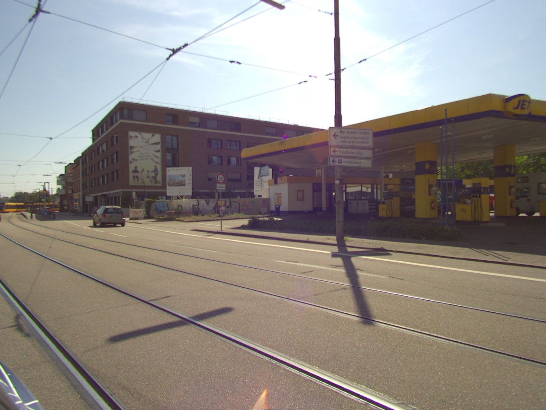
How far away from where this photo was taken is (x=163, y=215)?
39006 mm

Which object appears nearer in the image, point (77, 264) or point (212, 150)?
point (77, 264)

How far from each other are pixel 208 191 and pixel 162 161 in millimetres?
9302

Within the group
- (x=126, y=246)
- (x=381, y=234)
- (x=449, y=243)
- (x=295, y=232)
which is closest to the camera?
(x=449, y=243)

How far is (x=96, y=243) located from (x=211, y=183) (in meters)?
46.9

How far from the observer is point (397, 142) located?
20.2 meters

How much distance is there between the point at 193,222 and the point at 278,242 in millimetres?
17131

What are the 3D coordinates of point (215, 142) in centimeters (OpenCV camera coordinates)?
(-1047, -1090, 6142)

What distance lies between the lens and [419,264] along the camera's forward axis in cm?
838

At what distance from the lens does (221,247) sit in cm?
1209

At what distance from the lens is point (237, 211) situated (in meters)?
36.7

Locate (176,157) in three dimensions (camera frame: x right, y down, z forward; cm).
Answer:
(-1724, -817, 6061)

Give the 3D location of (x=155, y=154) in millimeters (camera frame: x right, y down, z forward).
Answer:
(-19322, -7999, 55801)

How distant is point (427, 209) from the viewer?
20.0 m

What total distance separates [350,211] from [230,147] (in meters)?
35.2

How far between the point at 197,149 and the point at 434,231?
169 ft

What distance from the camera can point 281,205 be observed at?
110ft

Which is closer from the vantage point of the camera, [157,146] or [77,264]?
[77,264]

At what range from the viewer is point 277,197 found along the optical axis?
34213mm

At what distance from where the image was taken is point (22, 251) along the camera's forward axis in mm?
12079

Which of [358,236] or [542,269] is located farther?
[358,236]

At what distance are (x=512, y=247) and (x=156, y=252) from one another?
37.0ft

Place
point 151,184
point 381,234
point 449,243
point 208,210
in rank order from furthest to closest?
point 151,184 > point 208,210 > point 381,234 > point 449,243
